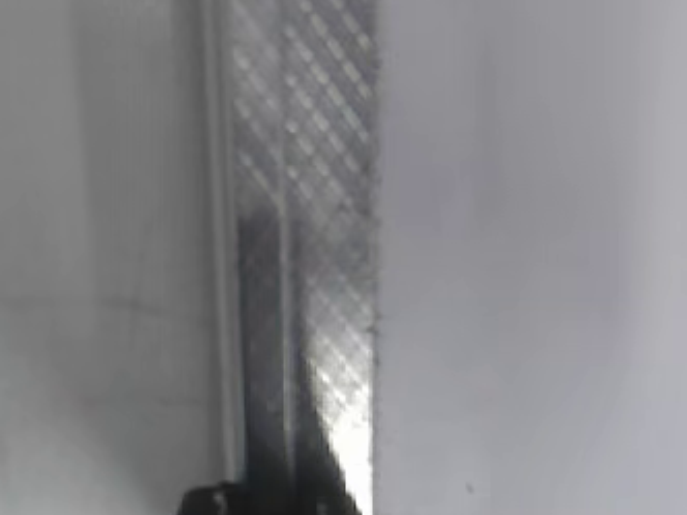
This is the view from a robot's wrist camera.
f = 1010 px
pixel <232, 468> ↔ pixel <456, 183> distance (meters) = 0.040
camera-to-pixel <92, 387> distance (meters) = 0.105
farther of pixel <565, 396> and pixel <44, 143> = pixel <565, 396>
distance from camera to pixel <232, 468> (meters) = 0.113
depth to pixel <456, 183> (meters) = 0.110
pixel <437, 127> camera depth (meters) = 0.107
